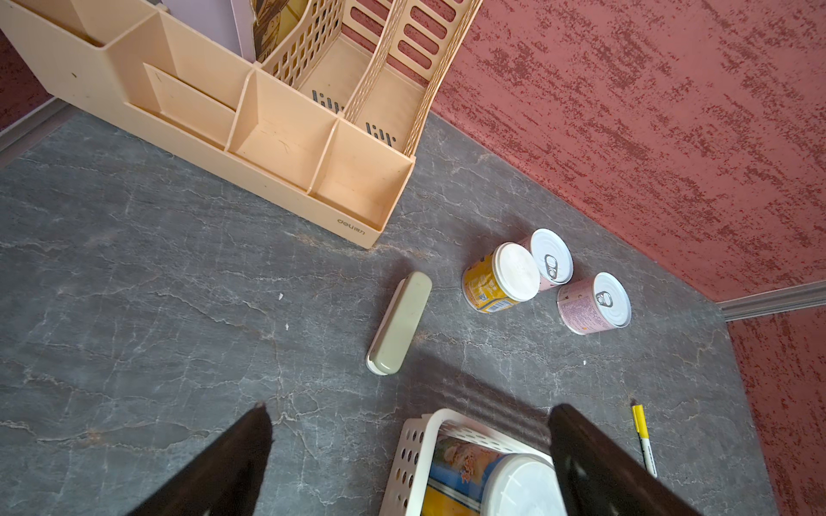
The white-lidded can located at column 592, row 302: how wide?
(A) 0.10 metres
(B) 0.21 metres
A
